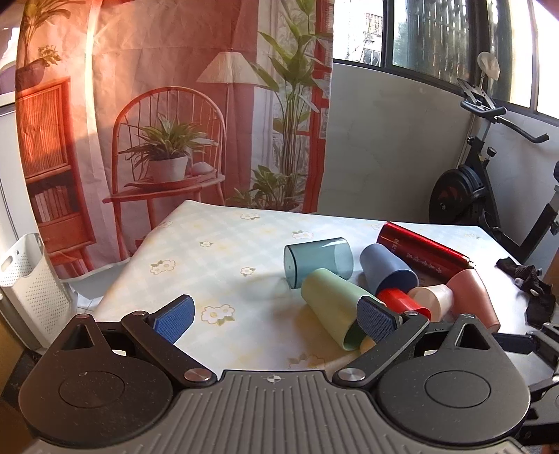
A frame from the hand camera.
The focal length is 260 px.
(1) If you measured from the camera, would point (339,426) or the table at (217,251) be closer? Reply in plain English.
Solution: Point (339,426), it seems.
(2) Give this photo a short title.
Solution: Gripper over scattered cups
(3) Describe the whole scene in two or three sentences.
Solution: A black gripper reaches over a white table with a floral pattern, where several cups in different colours lie on their sides. Behind the table is a large printed backdrop showing a red chair, plants and a lamp. There is a laundry basket on the left and exercise equipment by the windows on the right.
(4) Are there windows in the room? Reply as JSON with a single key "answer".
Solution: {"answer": "yes"}
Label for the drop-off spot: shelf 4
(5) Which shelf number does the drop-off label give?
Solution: Shelf 4
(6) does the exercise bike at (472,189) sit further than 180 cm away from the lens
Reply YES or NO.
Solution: NO
